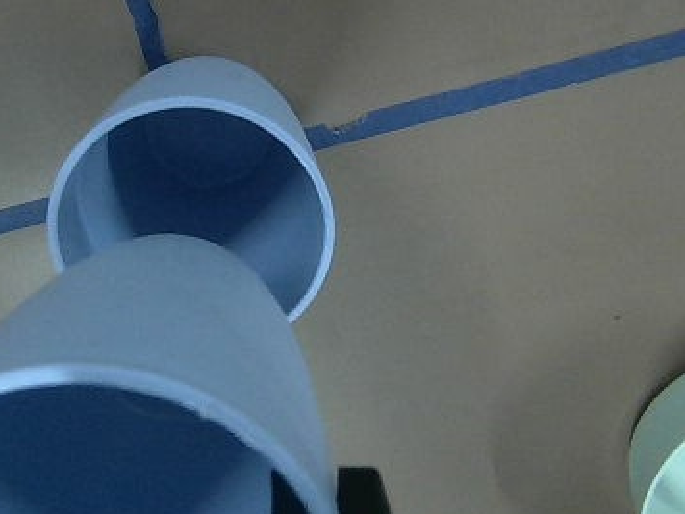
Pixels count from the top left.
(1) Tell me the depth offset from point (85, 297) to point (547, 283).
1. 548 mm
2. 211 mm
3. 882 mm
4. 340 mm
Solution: 2
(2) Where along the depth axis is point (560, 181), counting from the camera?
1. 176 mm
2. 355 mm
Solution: 2
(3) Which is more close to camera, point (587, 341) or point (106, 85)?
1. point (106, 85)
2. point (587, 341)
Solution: 1
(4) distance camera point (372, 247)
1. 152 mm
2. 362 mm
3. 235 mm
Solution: 2
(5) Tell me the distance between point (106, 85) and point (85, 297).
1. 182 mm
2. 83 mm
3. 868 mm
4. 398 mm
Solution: 1
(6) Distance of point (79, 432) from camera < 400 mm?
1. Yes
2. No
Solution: 1
